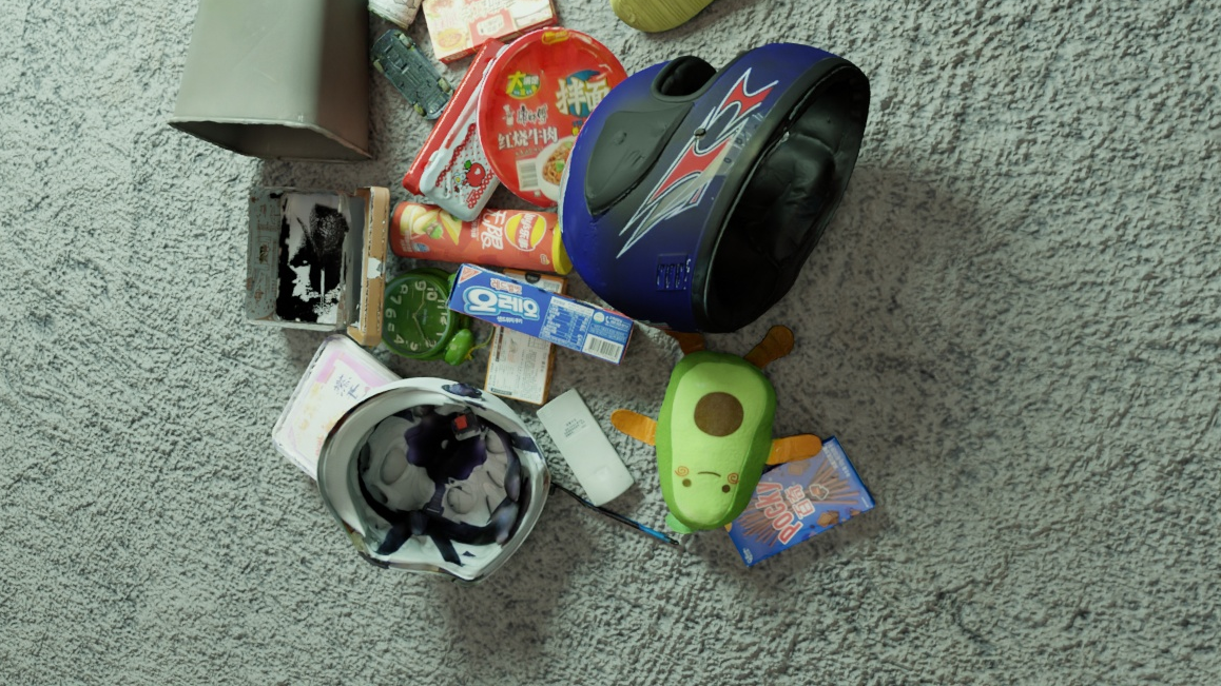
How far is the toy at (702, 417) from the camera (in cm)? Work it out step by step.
Opposite edges: (629, 436), (817, 436)
True size parallel to the image plane ≈ 20.5 cm
Apparent size = 817 - 629 = 188 px
Focal length ≈ 970 px
Distance = focal length × true size / apparent size = 970 × 20.5 / 188 = 105.8 cm
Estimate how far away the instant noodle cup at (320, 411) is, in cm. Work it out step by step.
Opposite edges: (367, 351), (282, 454)
True size parallel to the image plane ≈ 16.8 cm
Apparent size = √((367 - 282)² + (454 - 351)²) = 134 px
Distance = focal length × true size / apparent size = 970 × 16.8 / 134 = 121.6 cm
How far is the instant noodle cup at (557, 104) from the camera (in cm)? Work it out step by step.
Opposite edges: (584, 32), (501, 184)
True size parallel to the image plane ≈ 19.2 cm
Apparent size = √((584 - 501)² + (184 - 32)²) = 173 px
Distance = focal length × true size / apparent size = 970 × 19.2 / 173 = 107.7 cm
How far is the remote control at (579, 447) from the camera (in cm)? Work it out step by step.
Opposite edges: (554, 398), (615, 498)
True size parallel to the image plane ≈ 13.8 cm
Apparent size = √((615 - 554)² + (498 - 398)²) = 117 px
Distance = focal length × true size / apparent size = 970 × 13.8 / 117 = 114.4 cm
